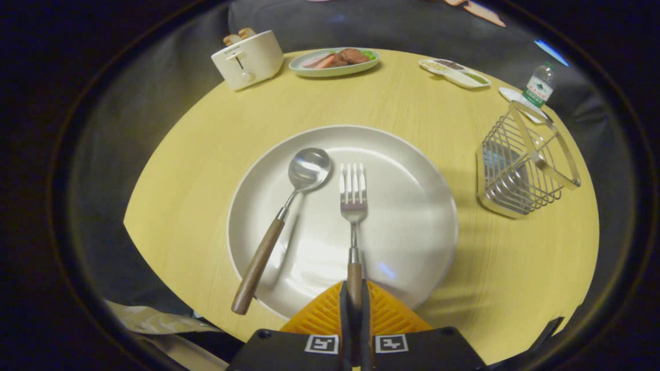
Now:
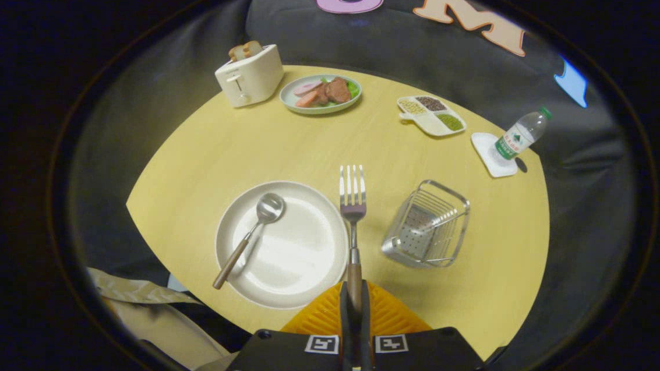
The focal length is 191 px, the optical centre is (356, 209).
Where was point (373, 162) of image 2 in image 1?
[425, 110]
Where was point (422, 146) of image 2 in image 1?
[462, 97]
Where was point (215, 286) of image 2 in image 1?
[237, 309]
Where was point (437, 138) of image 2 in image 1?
[472, 90]
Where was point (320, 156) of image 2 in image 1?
[359, 109]
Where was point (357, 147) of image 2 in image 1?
[399, 98]
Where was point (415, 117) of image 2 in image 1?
[443, 73]
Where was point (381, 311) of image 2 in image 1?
on the gripper
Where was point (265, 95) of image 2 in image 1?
[271, 71]
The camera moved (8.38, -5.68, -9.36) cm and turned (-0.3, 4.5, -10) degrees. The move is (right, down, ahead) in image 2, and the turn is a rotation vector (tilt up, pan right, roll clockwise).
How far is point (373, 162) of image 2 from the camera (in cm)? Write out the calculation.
Match in image 1: (425, 110)
Lens distortion: too large to triangulate
Depth by eye ≈ 34.3 cm
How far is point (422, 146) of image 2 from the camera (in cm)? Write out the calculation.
Match in image 1: (462, 97)
Lens distortion: too large to triangulate
Depth by eye ≈ 36.4 cm
